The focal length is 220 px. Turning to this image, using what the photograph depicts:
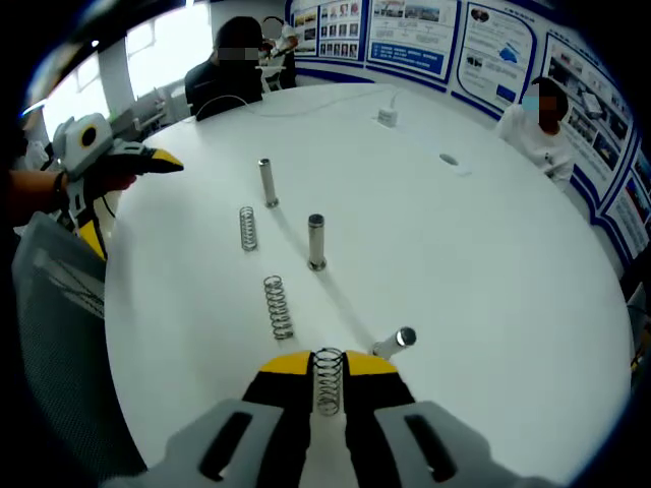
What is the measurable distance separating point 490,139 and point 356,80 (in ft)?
8.812

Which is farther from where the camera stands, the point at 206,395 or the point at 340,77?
the point at 340,77

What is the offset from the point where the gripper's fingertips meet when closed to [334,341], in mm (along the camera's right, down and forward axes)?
(0, 7, 30)

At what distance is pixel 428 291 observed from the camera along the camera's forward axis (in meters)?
0.182

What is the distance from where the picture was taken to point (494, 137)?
54.6 cm

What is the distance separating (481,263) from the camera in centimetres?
20.2

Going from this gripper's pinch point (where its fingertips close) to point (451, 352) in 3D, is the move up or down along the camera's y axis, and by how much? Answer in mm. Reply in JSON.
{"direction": "down", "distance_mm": 25}

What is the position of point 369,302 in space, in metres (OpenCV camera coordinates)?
(0.034, 0.043, 0.175)

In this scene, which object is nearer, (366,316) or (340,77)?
(366,316)

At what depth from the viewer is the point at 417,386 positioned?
0.132m

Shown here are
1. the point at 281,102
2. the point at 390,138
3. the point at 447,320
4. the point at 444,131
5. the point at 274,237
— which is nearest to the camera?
the point at 447,320

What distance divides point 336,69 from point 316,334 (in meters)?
3.644

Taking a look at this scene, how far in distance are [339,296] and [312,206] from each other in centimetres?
11.2

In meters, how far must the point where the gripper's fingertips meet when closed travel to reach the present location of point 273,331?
0.057

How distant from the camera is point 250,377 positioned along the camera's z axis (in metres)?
0.134

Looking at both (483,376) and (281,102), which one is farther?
(281,102)

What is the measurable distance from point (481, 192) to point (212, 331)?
16.48 inches

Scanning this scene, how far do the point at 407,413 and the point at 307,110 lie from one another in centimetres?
58.9

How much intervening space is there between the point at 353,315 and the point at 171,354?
0.547 feet

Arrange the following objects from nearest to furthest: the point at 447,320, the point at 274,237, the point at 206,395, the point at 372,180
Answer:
1. the point at 206,395
2. the point at 447,320
3. the point at 274,237
4. the point at 372,180

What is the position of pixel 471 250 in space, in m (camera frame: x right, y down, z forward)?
(0.168, -0.001, 0.213)

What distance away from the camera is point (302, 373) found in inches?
3.10

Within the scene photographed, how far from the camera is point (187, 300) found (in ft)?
0.544

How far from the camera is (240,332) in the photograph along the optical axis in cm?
15.4

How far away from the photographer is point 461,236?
22.5 centimetres

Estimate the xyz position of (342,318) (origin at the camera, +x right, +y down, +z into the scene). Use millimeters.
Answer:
(10, 54, 166)

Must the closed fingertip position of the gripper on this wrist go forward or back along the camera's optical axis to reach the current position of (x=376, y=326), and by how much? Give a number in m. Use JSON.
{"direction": "forward", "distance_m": 0.037}
